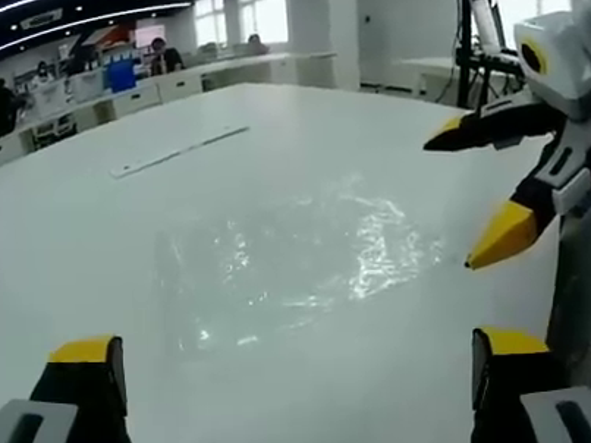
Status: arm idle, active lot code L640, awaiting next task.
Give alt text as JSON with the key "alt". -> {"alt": "Black and yellow gripper fingers above a white table with a clear wrinkled sheet, in a bright room with people in the background"}
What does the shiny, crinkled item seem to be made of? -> It seems to be made of clear, thin plastic.
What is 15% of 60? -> 15% of 60 is 9.
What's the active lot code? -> Lot code L640
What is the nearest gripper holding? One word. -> Nothing
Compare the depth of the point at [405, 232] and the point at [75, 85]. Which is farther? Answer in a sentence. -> Between the point at [405, 232] and the point at [75, 85], the more distant from the lens is the point at [75, 85].
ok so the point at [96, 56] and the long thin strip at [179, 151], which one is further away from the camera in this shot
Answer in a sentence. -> Ranking the point at [96, 56] and the long thin strip at [179, 151] by depth, the farther comes out as the point at [96, 56].
